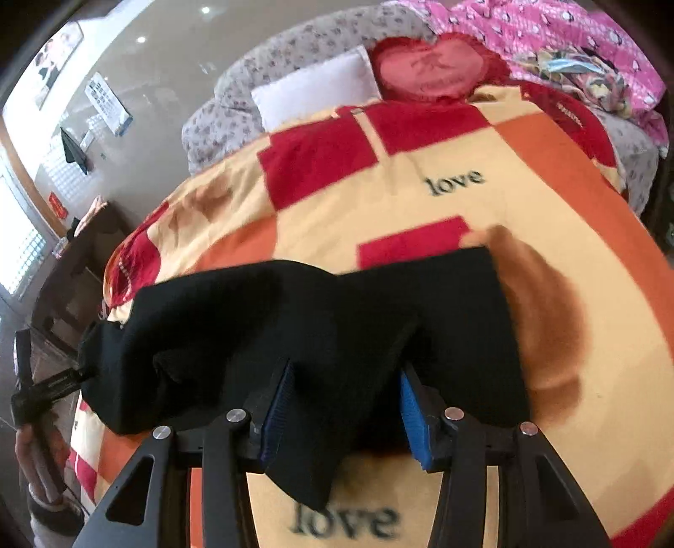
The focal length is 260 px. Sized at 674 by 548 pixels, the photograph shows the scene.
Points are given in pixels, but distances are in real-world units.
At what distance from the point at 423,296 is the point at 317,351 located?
0.215 feet

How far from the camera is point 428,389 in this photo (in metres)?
0.089

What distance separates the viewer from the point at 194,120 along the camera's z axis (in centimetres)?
73.7

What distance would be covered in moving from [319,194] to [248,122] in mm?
755

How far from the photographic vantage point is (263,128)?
0.718 m

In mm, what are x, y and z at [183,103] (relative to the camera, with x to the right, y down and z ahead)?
(-774, -970, 840)

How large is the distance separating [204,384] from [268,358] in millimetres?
59

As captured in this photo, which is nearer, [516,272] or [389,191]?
[516,272]

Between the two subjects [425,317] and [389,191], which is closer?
[425,317]

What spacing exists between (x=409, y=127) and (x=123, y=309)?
21.01 inches

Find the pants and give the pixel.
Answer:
[294, 320]

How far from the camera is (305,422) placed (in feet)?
0.379

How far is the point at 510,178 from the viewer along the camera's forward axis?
17.0 cm

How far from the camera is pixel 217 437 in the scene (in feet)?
0.207

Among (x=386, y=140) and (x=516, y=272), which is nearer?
(x=516, y=272)

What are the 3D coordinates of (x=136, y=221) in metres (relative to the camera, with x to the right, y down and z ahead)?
(-1.434, -0.552, 1.367)

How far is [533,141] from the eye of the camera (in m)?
0.165

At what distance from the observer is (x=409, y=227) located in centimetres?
19.2
